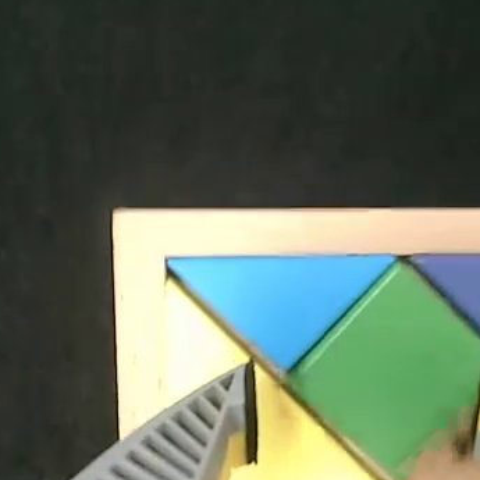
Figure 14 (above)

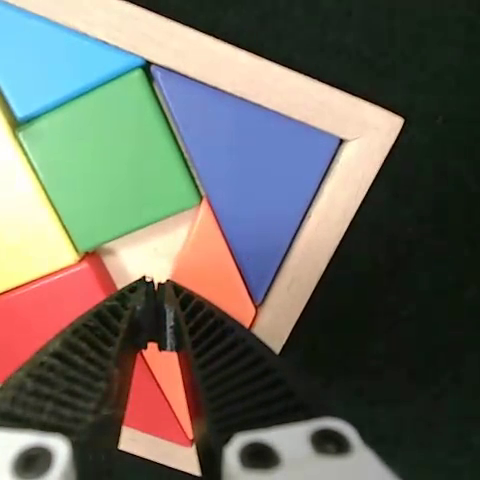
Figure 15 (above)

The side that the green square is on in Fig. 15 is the left.
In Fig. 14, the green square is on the right.
